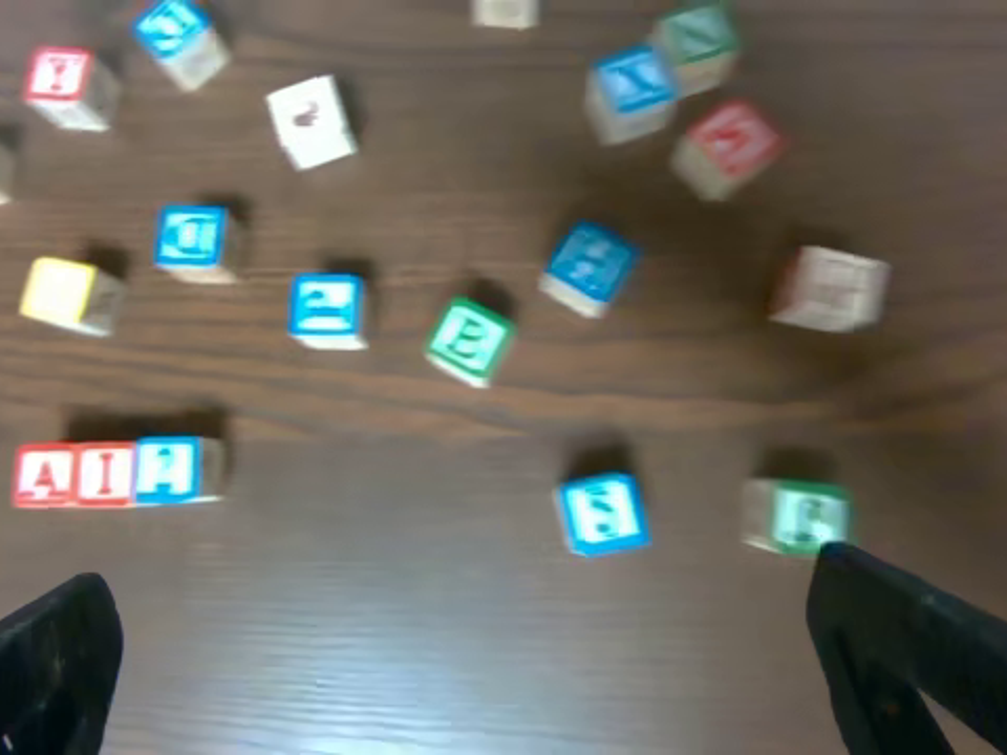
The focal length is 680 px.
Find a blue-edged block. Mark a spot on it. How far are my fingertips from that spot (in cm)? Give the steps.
Where the fingertips would meet: pixel (443, 624), depth ≈ 9.5 cm
Blue-edged block: pixel (603, 514), depth ≈ 29.3 cm
Ahead = object depth − fingertip depth = 29.3 − 9.5 = 19.8 cm
Right of the fingertips ≈ 6.8 cm
Down from the fingertips ≈ 2.6 cm
Distance = √(ahead² + right² + down²) = √(19.8² + 6.8² + 2.6²) = 21.1 cm
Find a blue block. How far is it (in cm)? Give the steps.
Pixel: (640, 91)
Edge pixels: (602, 92), (666, 70)
Size in pixels = √((666 − 602)² + (92 − 70)²) = 68 px
True size ≈ 3.2 cm
Distance = focal length × true size ÷ size in pixels = 680 × 3.2 ÷ 68 = 32.0 cm
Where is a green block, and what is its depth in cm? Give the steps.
Pixel: (473, 334)
Edge pixels: (436, 325), (502, 358)
Size in pixels = √((502 − 436)² + (358 − 325)²) = 74 px
True size ≈ 3.4 cm
Distance = focal length × true size ÷ size in pixels = 680 × 3.4 ÷ 74 = 31.2 cm
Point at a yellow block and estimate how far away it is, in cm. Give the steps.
Pixel: (61, 279)
Edge pixels: (50, 321), (66, 260)
Size in pixels = √((66 − 50)² + (321 − 260)²) = 63 px
True size ≈ 3.1 cm
Distance = focal length × true size ÷ size in pixels = 680 × 3.1 ÷ 63 = 33.5 cm
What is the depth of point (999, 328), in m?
0.32
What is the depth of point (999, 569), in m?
0.30
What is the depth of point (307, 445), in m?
0.34
